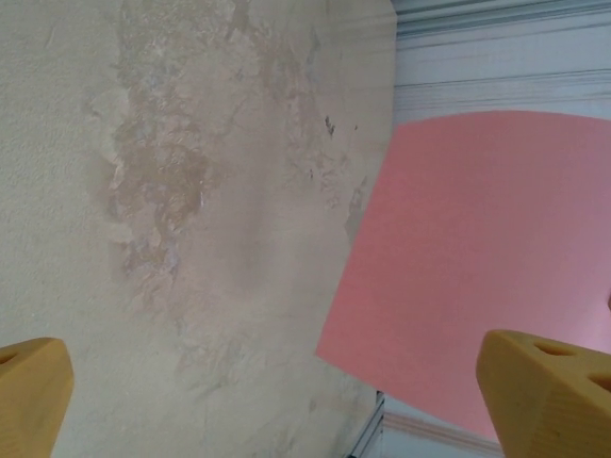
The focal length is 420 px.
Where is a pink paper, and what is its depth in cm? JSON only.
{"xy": [484, 234], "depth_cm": 24.1}
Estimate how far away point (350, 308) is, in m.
0.262
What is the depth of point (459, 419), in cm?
22.4
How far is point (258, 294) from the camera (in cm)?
33.5
